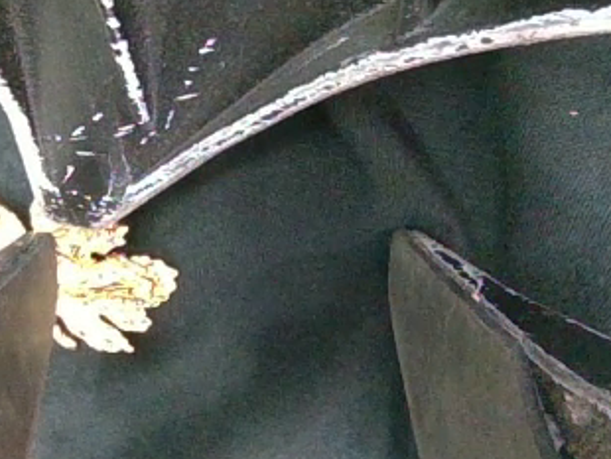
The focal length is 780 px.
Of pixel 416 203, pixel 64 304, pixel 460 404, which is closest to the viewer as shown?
pixel 460 404

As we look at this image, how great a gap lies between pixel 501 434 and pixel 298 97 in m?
0.048

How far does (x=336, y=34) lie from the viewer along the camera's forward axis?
0.325 ft

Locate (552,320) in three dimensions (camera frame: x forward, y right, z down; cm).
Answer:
(10.2, 3.1, 1.1)

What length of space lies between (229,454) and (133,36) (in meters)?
0.093

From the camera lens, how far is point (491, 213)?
0.133 m

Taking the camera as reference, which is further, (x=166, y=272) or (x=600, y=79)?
(x=166, y=272)

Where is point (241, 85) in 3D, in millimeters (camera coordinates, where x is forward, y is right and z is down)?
(109, -9, -21)

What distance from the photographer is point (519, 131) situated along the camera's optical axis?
5.08 inches

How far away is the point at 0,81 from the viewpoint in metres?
0.106

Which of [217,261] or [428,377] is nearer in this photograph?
[428,377]

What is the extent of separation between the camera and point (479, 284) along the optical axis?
115mm

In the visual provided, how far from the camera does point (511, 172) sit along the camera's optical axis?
0.132 meters

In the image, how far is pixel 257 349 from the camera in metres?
0.153

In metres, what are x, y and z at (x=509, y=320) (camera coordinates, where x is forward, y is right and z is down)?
(0.100, 0.025, 0.011)

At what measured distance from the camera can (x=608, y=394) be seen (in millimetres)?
76

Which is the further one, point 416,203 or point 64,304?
point 64,304

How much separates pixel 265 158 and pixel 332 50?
4.2 cm

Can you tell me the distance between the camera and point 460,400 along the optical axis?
0.109 m

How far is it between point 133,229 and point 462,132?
6.4 cm

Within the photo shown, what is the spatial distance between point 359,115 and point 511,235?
0.034 meters

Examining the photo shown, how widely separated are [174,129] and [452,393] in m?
0.056

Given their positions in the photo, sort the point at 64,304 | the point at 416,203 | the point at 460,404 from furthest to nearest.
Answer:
the point at 64,304
the point at 416,203
the point at 460,404
